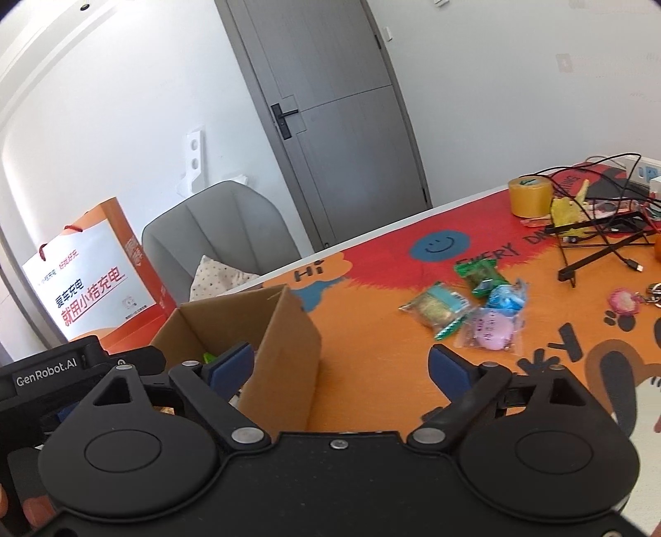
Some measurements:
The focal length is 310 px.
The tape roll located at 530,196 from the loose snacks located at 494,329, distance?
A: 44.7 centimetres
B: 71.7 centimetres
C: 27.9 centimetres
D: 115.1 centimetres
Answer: C
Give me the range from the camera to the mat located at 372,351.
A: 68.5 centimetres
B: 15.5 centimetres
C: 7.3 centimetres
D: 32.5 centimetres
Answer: D
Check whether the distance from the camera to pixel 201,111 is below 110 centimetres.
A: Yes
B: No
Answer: B
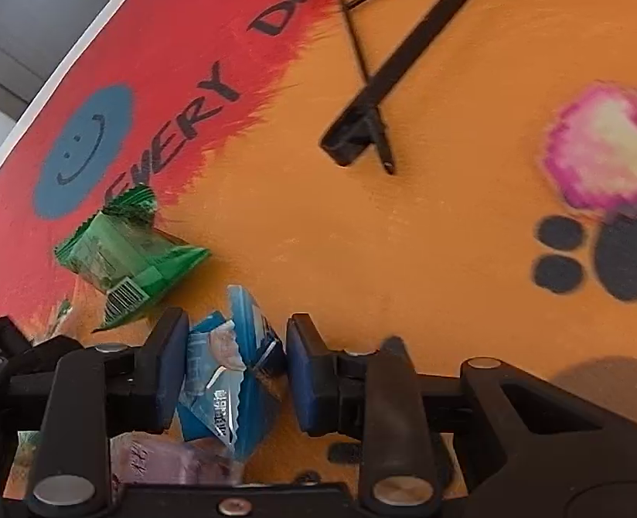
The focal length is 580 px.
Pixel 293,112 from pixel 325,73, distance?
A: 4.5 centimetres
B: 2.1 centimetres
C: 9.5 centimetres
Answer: B
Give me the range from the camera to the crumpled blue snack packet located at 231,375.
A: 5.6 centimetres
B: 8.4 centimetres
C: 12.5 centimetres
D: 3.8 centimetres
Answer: C
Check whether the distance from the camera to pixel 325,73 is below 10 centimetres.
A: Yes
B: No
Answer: B
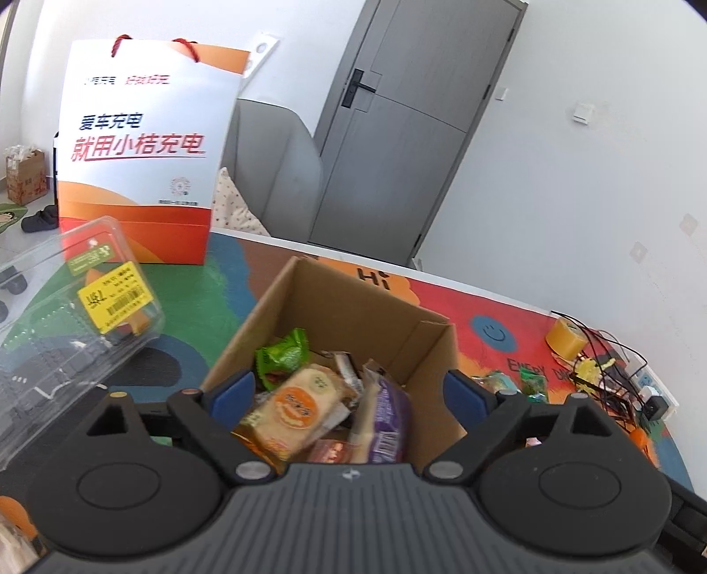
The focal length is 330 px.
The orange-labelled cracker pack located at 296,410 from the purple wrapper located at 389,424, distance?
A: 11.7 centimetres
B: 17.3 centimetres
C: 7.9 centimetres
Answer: C
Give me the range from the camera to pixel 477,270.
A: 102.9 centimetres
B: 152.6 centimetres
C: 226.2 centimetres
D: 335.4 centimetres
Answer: B
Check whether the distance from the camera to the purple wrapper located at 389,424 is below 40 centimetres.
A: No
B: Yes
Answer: B
